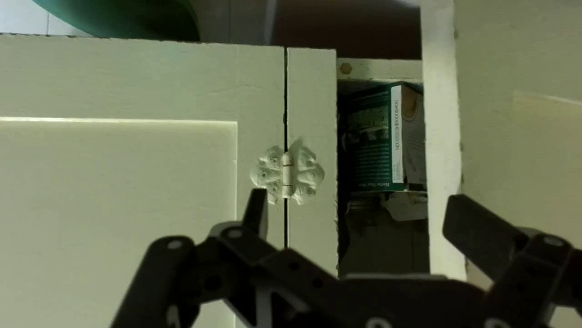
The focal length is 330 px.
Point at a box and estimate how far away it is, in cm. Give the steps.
Location: (383, 110)
Edges: (380, 85), (384, 191)
Size in pixels = sqrt((384 - 380)^2 + (191 - 85)^2) = 106 px
Physical size: about 11.0 cm
Depth = focal length * physical size / size in pixels = 330 * 11.0 / 106 = 34.2 cm
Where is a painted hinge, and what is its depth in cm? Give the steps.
Location: (288, 172)
Edges: (268, 149), (308, 198)
Size in pixels = sqrt((308 - 268)^2 + (198 - 149)^2) = 63 px
Physical size: about 5.6 cm
Depth = focal length * physical size / size in pixels = 330 * 5.6 / 63 = 29.3 cm
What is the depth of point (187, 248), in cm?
10.4
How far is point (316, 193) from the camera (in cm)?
29.5
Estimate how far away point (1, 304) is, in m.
0.27
